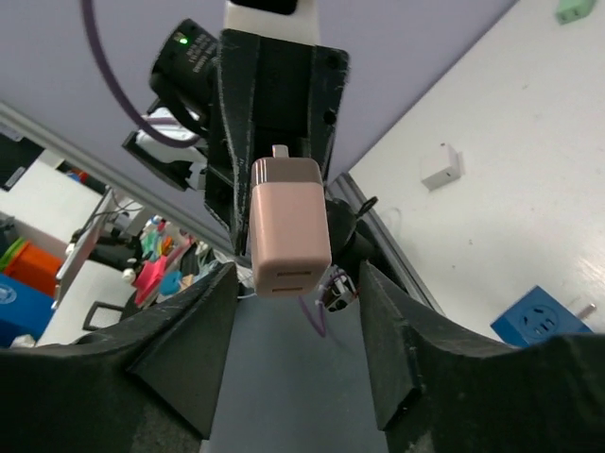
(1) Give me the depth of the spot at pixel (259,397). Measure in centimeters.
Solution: Estimated at 64.1 cm.
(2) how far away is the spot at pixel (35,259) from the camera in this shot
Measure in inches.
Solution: The depth is 100.8 in.
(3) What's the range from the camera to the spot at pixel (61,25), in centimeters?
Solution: It's roughly 59.1 cm from the lens.
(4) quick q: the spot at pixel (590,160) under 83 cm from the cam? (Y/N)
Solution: Y
